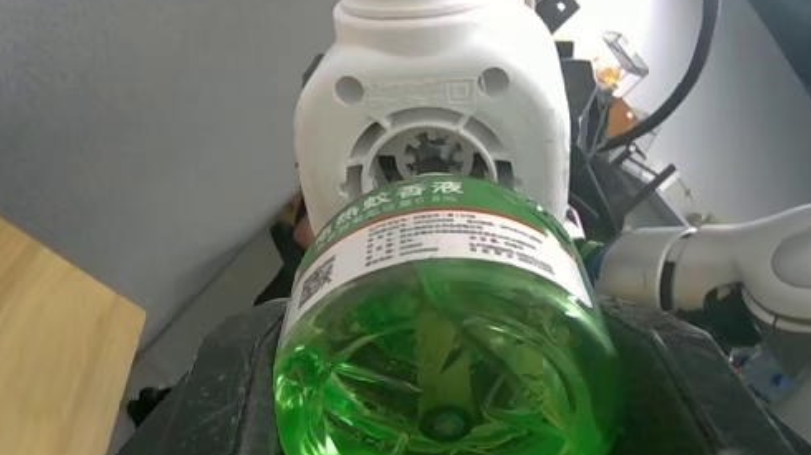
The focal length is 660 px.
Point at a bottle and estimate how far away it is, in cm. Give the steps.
Location: (442, 376)
Edge pixels: (277, 353), (614, 353)
Size in the image = 614 - 277 = 337 px
Physical size ≈ 4.0 cm
Depth = focal length × physical size / size in the image = 660 × 4.0 / 337 = 7.8 cm
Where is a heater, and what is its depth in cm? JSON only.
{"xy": [429, 103], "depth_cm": 11.2}
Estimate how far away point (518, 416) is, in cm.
8.2
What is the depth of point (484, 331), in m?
0.076
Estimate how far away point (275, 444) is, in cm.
7.8
